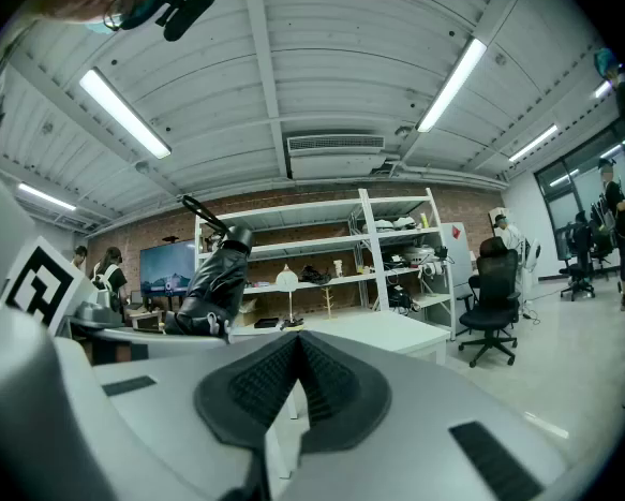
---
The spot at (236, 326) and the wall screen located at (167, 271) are 1.19 meters apart.
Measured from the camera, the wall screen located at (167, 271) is 1.62 meters away.
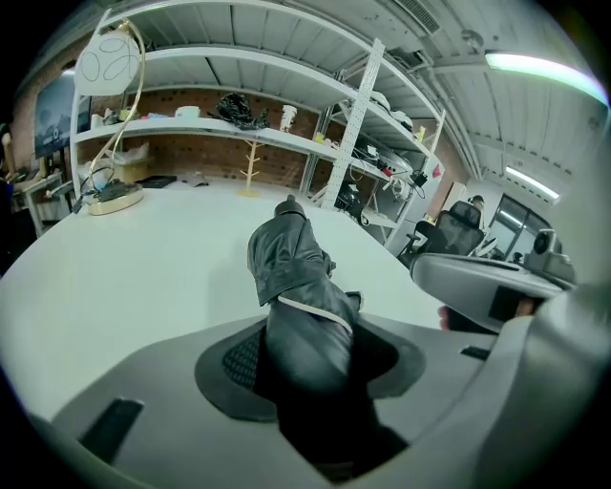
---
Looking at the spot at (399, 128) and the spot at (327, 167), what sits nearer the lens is the spot at (399, 128).
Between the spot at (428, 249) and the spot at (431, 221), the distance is 1.88 meters.
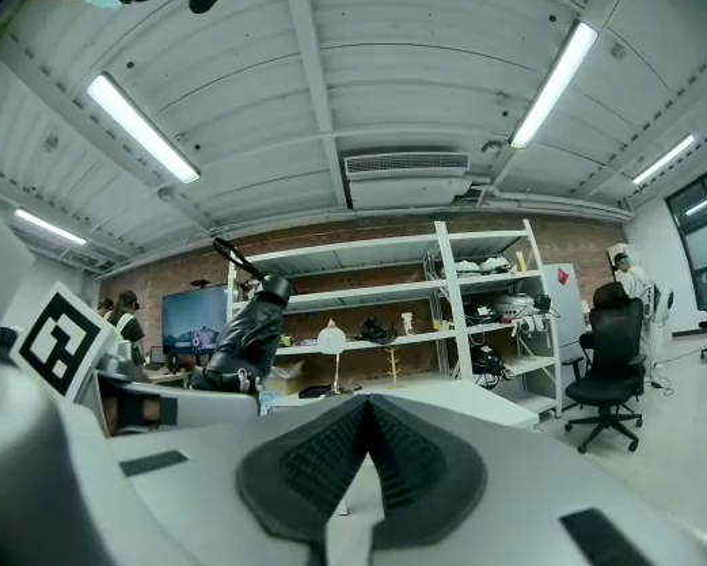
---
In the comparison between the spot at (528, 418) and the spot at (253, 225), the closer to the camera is the spot at (528, 418).
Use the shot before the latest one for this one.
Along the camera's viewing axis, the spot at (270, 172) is 1.33 meters out.
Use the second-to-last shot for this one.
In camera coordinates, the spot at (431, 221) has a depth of 2.44 meters.
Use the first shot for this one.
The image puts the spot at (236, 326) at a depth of 1.50 meters.
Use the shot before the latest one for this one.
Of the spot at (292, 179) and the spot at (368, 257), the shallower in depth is the spot at (368, 257).
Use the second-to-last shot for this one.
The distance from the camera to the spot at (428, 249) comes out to 1.24 meters.
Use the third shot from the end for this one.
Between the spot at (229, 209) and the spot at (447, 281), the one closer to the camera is the spot at (447, 281).
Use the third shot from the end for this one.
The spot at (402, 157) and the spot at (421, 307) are 2.14 meters apart.
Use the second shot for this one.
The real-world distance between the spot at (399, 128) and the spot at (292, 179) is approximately 1.08 meters.
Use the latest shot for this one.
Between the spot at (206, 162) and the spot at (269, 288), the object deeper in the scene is the spot at (206, 162).
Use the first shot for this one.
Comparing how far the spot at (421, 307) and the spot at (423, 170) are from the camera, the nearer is the spot at (421, 307).
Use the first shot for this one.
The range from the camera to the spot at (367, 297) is 2.08 meters.
